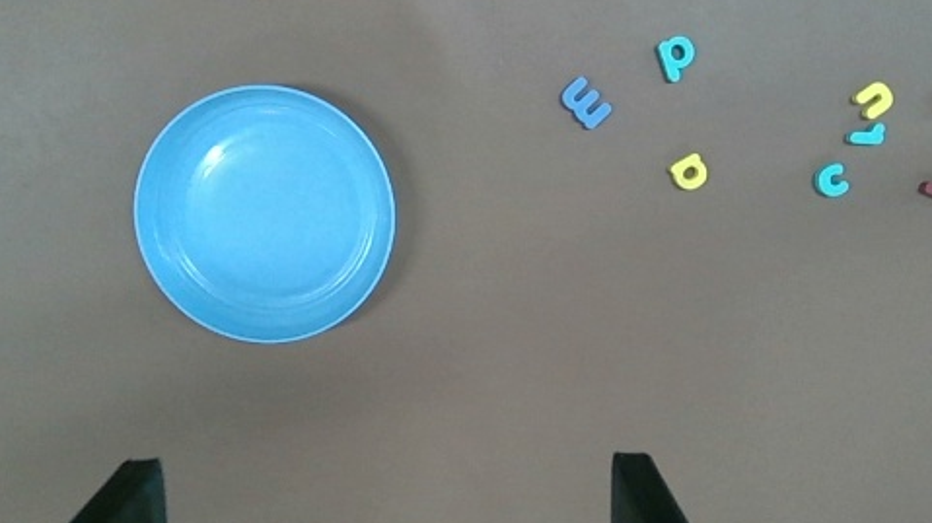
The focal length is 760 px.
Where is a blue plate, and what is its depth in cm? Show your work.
Position in the image: (263, 187)
Endpoints: (135, 214), (394, 214)
Span in pixels = 394 - 135 = 259 px
Actual span ≈ 19.6 cm
Depth = focal length * actual span / span in pixels = 760 * 19.6 / 259 = 57.5 cm
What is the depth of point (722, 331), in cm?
60.3
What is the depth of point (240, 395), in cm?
61.5
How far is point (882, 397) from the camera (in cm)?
61.0
